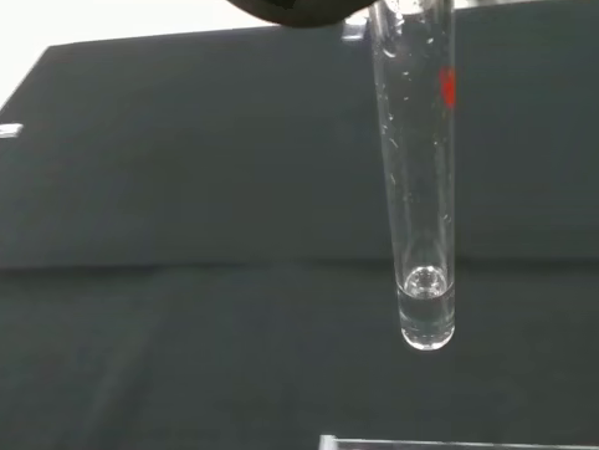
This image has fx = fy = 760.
Tell me the distance from the viewpoint to the spot at pixel (451, 438).
405 mm

depth check: the spot at pixel (495, 269) vs the spot at pixel (323, 159), which is farther
the spot at pixel (323, 159)

hey which is further back, the spot at pixel (15, 264) or the spot at pixel (482, 305)
the spot at pixel (15, 264)

Please report the distance between the lens and the spot at pixel (505, 169).
554 mm

How far is the spot at pixel (475, 328) from me, looking through this camera?
455 mm

Kindly provide the distance between the spot at pixel (495, 269) and the spot at pixel (15, 264).
357 mm

